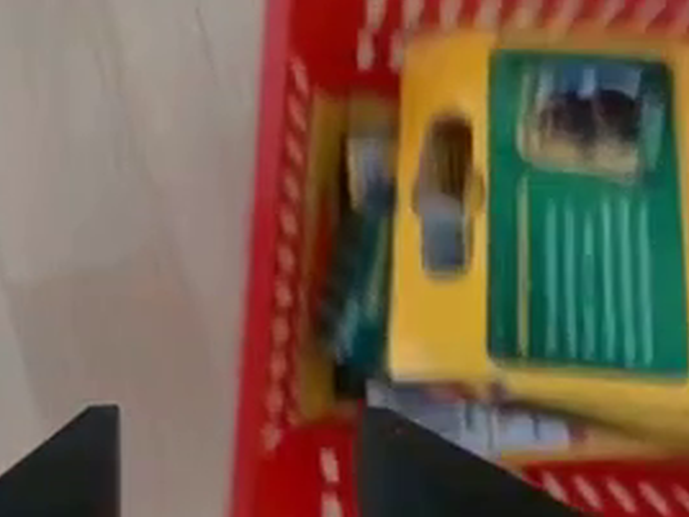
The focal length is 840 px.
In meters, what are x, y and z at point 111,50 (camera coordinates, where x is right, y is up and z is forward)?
(-0.058, 0.052, 0.203)

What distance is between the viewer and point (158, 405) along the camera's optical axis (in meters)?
0.204

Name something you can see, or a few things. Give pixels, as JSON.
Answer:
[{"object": "shallow red plastic basket", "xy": [289, 330]}]

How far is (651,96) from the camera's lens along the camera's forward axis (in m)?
0.173

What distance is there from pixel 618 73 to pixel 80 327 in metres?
0.131

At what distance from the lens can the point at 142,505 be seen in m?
0.204

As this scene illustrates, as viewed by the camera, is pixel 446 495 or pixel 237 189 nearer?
pixel 446 495

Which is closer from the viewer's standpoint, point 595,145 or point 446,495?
point 446,495

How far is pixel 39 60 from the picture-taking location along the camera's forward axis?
0.663 ft

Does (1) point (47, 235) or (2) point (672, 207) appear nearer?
(2) point (672, 207)

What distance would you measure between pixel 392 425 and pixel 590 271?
7.2 cm

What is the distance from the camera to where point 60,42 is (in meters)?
0.202

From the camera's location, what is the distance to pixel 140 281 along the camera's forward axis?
20.4cm

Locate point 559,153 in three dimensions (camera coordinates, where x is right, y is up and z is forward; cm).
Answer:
(3.8, 1.9, 16.5)

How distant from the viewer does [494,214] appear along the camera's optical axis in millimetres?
159

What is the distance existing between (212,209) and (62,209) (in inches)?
1.49

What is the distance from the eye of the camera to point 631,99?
0.171 m
